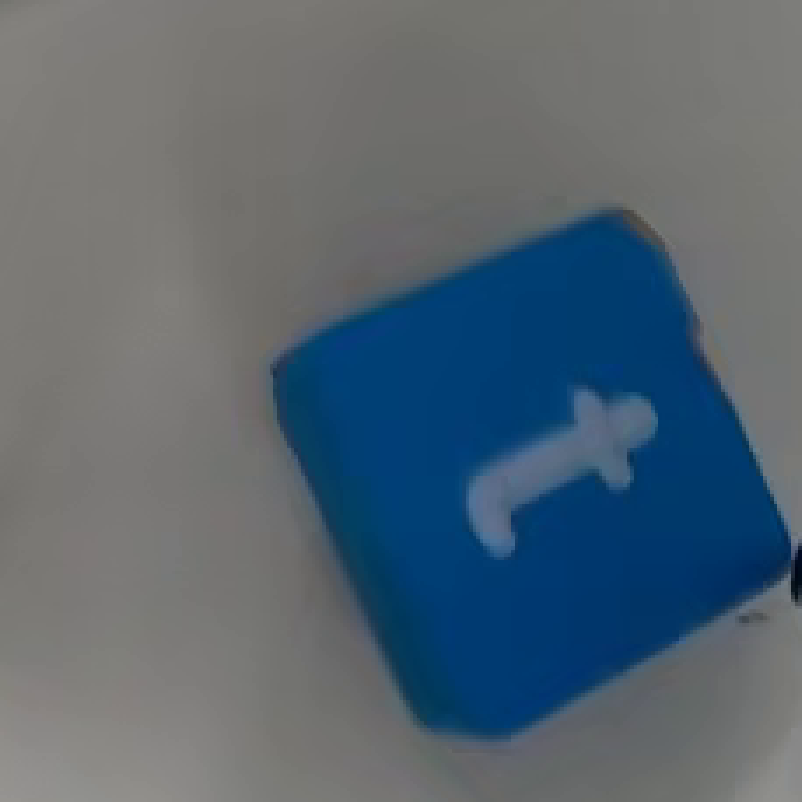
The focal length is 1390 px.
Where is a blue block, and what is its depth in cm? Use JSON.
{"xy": [516, 439], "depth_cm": 11.2}
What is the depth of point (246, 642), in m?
0.125
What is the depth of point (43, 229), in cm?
12.6
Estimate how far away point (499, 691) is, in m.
0.110
